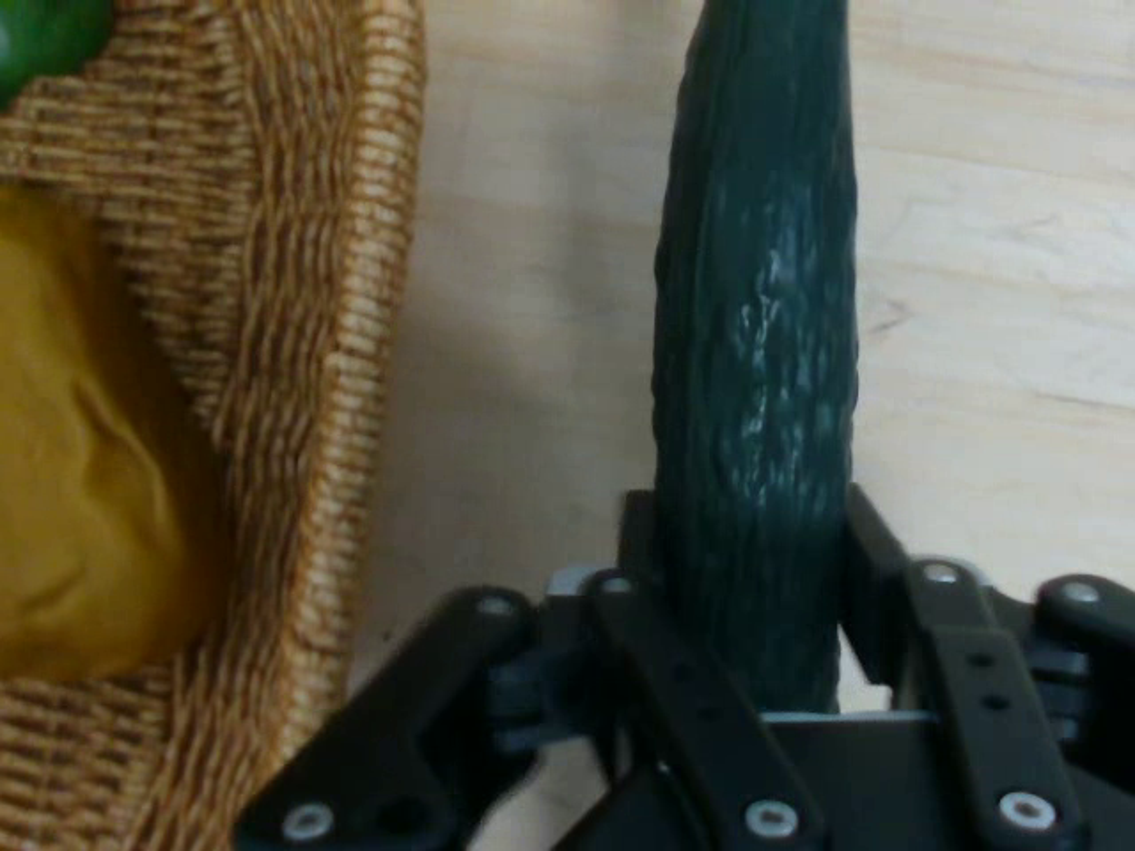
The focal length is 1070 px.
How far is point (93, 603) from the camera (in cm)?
18.8
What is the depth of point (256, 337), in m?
0.23
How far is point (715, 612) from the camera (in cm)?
16.9
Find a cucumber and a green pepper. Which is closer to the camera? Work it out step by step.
Cucumber: at (754, 265), depth: about 16.6 cm
Green pepper: at (48, 36), depth: about 22.3 cm
Comparison: 16.6 < 22.3
Closer to the camera: cucumber
